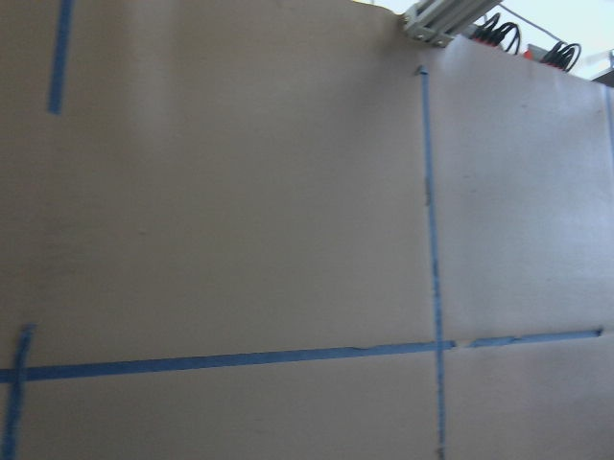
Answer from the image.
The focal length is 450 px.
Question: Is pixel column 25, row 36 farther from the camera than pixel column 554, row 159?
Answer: no

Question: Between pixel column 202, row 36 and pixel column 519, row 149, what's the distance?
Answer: 17.6 inches

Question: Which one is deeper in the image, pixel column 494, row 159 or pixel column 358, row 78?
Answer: pixel column 494, row 159

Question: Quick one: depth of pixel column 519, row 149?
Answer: 24.5 inches

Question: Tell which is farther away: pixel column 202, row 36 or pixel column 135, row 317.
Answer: pixel column 202, row 36

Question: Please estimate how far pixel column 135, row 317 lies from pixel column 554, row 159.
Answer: 23.9 inches

